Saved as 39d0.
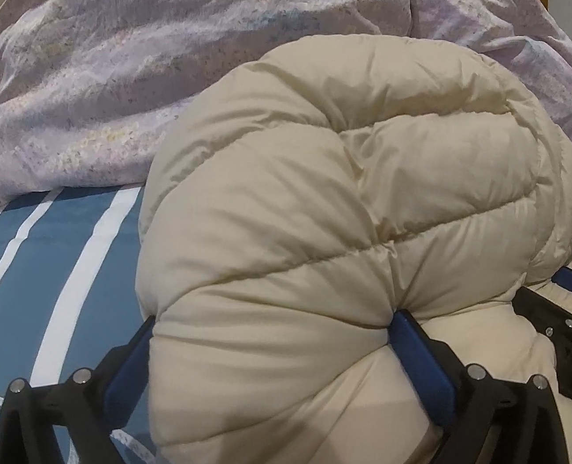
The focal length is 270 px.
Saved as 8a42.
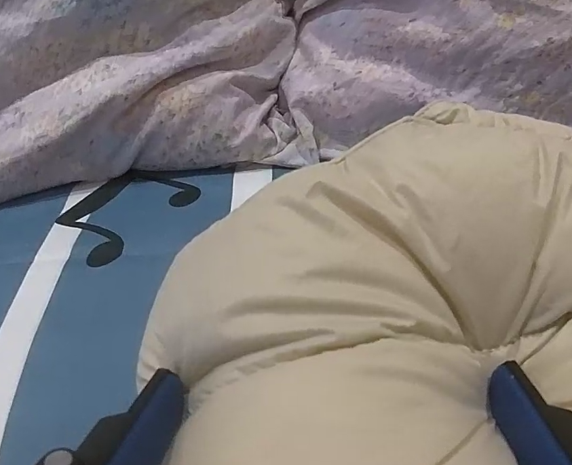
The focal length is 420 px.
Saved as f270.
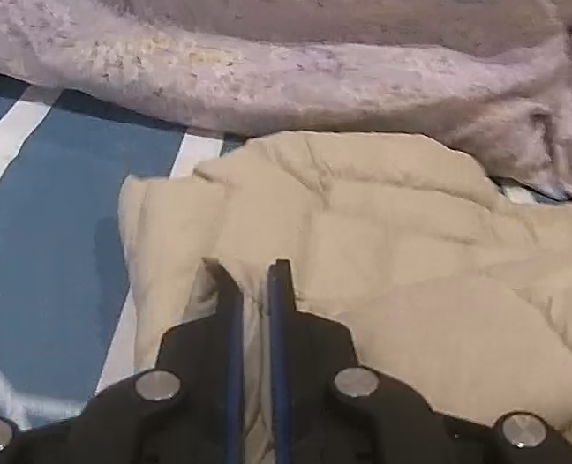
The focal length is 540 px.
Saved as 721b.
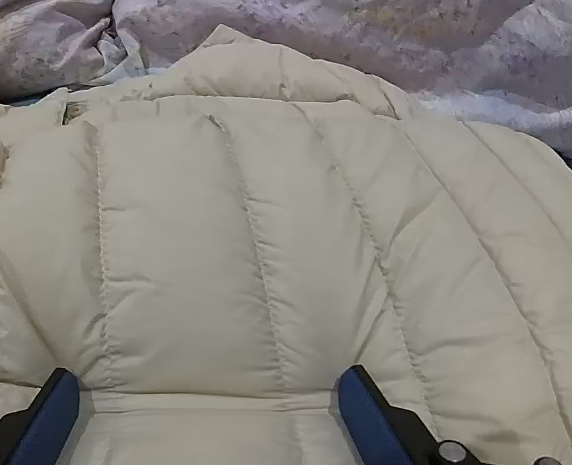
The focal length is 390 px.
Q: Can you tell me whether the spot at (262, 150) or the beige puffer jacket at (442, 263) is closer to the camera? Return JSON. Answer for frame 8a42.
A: {"estimate": "beige puffer jacket at (442, 263)"}
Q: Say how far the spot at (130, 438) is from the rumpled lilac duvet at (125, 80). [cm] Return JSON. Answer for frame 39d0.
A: {"estimate_cm": 28.0}
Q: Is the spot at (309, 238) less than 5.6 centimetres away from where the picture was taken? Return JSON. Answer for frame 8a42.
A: {"estimate": false}
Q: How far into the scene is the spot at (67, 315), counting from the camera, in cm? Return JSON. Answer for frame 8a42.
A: {"estimate_cm": 20.5}
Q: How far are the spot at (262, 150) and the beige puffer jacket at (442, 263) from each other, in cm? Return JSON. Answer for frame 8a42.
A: {"estimate_cm": 22.6}
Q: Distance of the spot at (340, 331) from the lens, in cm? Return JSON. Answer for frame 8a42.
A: {"estimate_cm": 9.4}
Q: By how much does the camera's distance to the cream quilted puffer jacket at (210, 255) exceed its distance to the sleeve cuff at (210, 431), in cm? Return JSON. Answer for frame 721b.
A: {"estimate_cm": 2.8}
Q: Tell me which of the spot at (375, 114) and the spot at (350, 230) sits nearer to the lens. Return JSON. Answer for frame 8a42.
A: {"estimate": "spot at (350, 230)"}
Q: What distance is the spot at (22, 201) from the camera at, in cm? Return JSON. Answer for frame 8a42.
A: {"estimate_cm": 29.8}
